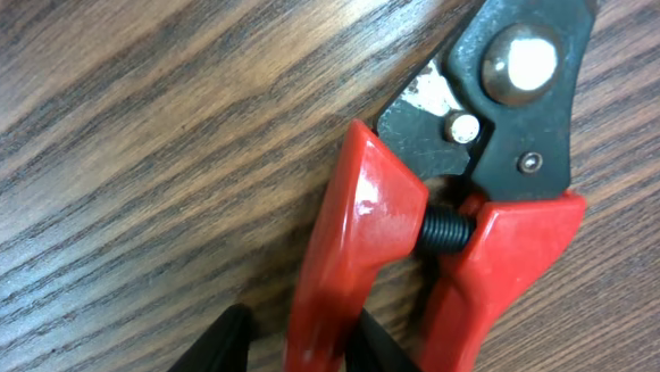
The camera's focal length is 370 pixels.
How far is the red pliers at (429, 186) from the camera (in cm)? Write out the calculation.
Physical span ≈ 5.2 cm
Edges: (340, 157), (574, 235)
Span in pixels = √((574 - 340)² + (235 - 157)²) = 247 px
Depth = focal length · physical span / span in pixels = 370 · 5.2 / 247 = 7.8 cm
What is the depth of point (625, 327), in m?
0.106
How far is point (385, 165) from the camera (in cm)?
7.0
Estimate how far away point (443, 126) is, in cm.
7.3
